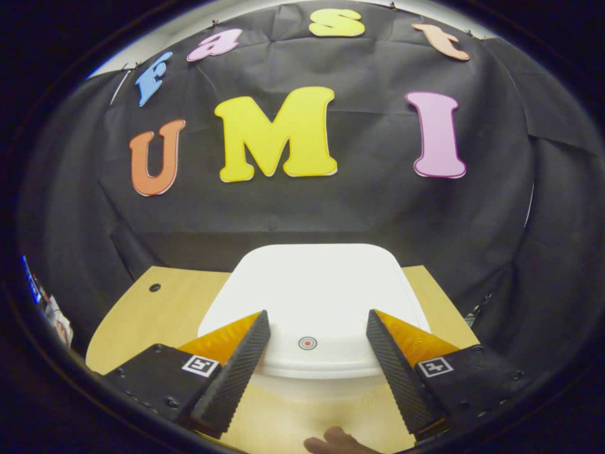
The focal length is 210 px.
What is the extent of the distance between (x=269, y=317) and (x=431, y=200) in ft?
1.860

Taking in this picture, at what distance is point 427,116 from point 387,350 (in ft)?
2.012

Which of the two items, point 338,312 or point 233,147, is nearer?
point 338,312

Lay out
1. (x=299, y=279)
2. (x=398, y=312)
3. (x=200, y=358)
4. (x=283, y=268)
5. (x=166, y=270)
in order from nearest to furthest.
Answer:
(x=200, y=358), (x=398, y=312), (x=299, y=279), (x=283, y=268), (x=166, y=270)

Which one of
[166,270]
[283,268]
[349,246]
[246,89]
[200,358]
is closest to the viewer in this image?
[200,358]

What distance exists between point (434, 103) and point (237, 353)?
0.700 m

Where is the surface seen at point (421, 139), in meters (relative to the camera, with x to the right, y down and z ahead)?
(0.323, -0.283, 0.434)

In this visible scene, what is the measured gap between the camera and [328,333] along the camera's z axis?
0.475ft

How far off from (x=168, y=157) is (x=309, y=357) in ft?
2.469

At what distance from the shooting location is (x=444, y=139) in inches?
16.08

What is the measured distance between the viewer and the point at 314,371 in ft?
0.370

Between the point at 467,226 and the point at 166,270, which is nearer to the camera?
the point at 467,226

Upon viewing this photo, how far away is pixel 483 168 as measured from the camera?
41.7 cm

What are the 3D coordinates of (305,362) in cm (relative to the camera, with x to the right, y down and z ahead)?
(-0.1, 11.7, 12.0)

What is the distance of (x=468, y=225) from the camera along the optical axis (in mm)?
508

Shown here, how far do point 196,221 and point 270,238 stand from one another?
0.276 meters

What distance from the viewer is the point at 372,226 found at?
22.68 inches

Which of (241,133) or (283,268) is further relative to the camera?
(241,133)

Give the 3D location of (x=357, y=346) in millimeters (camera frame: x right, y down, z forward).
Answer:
(41, 107, 128)

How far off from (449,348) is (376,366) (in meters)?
0.062

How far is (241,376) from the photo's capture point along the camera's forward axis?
0.077m

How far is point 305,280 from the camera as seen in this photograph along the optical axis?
0.218m

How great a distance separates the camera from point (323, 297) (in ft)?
0.622
